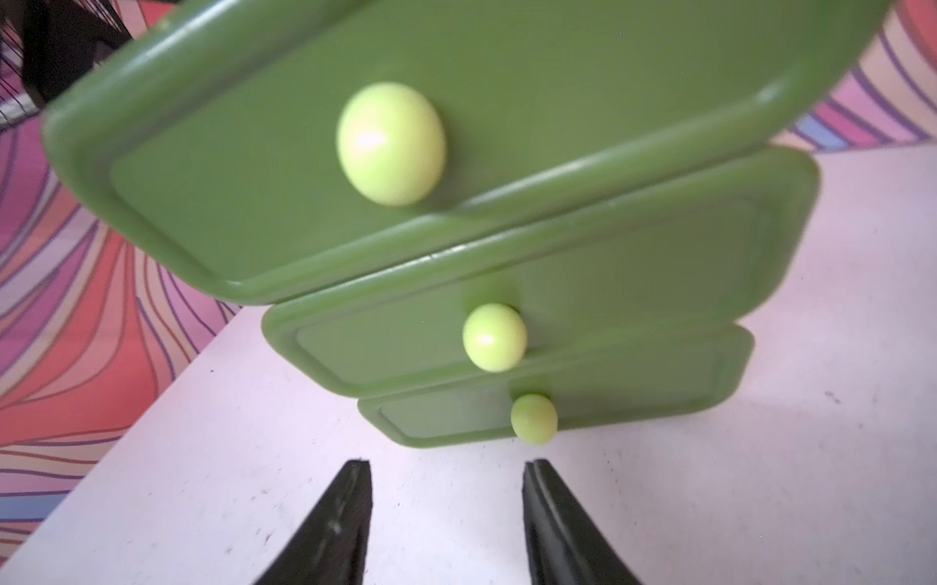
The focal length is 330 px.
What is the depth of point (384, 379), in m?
0.163
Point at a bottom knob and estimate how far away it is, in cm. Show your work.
Position in the image: (533, 418)
Opposite edges: (510, 419), (558, 419)
Apparent span = 558 - 510 = 48 px
True span ≈ 2.4 cm
Distance = focal length * true span / apparent span = 330 * 2.4 / 48 = 16.5 cm
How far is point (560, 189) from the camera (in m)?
0.089
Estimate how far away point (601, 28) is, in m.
0.068
